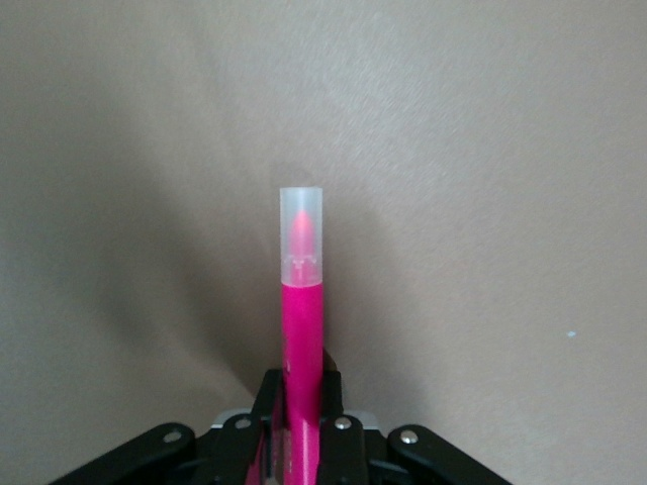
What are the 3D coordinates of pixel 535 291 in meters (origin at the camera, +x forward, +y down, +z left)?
(0.151, 0.017, -0.081)

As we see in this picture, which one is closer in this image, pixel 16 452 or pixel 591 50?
pixel 591 50

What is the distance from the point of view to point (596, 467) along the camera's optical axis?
0.158 m

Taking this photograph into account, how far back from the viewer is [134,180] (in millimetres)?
148

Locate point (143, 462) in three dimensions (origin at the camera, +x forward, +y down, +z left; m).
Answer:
(0.098, 0.055, 0.047)

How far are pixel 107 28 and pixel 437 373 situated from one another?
18.0 cm

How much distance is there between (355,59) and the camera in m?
0.141

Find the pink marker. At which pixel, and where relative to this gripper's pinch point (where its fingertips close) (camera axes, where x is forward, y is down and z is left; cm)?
[302, 323], offset (-2.9, -3.6, -0.2)

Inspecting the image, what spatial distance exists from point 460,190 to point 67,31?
0.511 feet

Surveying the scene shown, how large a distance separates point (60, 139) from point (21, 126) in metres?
0.015

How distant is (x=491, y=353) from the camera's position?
0.504ft

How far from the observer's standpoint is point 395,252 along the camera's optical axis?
14.9cm

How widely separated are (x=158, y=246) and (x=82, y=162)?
4.2 centimetres

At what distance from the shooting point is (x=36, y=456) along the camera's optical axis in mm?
161

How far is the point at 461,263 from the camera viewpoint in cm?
15.0

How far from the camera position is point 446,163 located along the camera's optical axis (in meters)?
0.145
